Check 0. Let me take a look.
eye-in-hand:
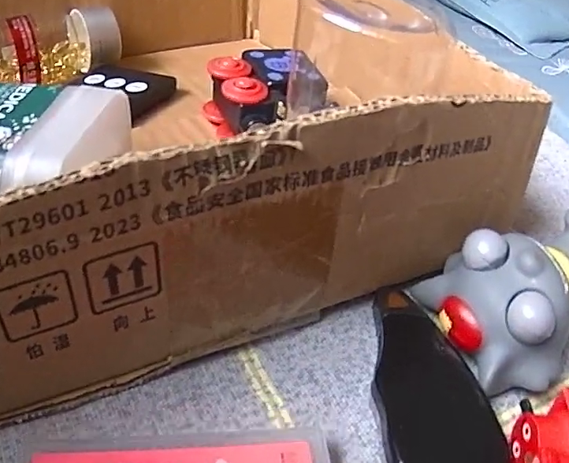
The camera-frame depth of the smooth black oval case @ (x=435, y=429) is 16 cm.
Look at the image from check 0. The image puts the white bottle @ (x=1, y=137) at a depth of 17 cm.
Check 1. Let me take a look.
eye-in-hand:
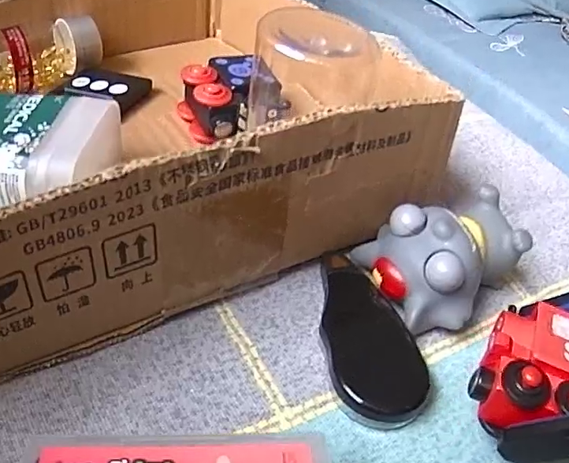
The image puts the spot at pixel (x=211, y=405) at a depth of 21 cm.
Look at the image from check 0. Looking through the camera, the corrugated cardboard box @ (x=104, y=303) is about 15 cm away.
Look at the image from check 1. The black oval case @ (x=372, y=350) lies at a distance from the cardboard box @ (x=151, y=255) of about 9 cm.
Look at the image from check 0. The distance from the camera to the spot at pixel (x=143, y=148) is 25 cm.
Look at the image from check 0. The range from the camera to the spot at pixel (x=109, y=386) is 17 cm.
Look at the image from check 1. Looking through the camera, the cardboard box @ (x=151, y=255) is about 21 cm away.
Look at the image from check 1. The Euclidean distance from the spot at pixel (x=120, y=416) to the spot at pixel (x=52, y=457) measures 6 cm.
